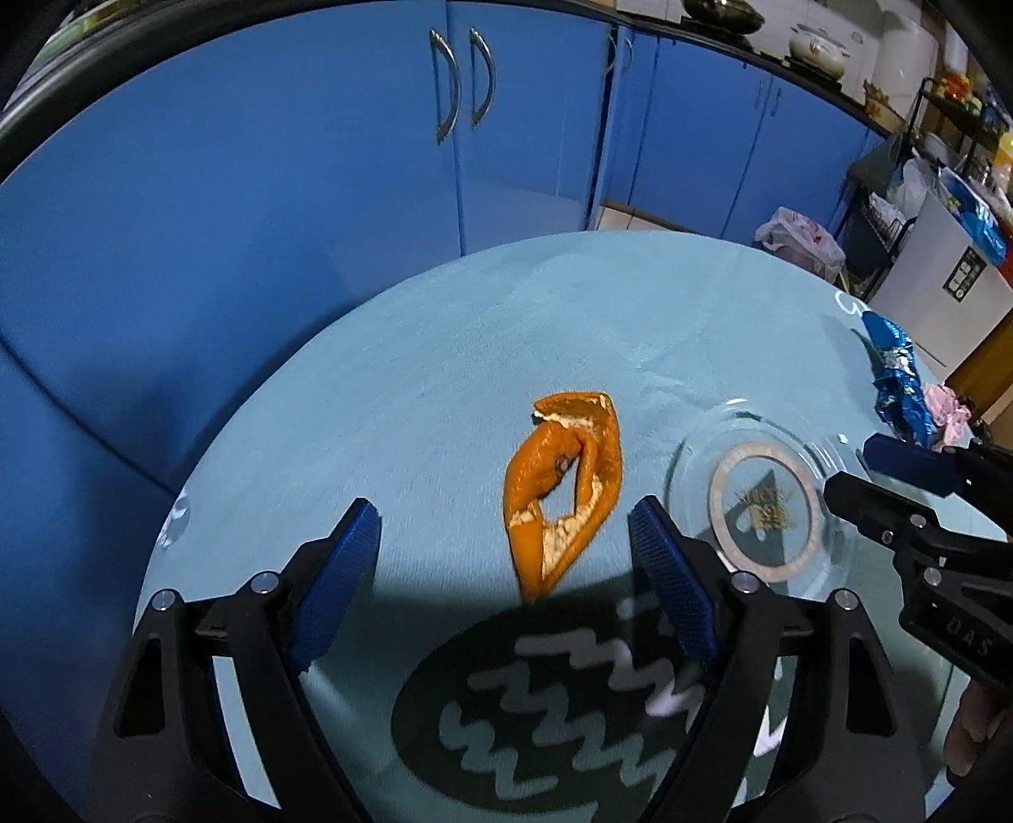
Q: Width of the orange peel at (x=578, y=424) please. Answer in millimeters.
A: 39 mm
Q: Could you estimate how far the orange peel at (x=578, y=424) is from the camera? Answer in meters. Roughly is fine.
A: 0.13 m
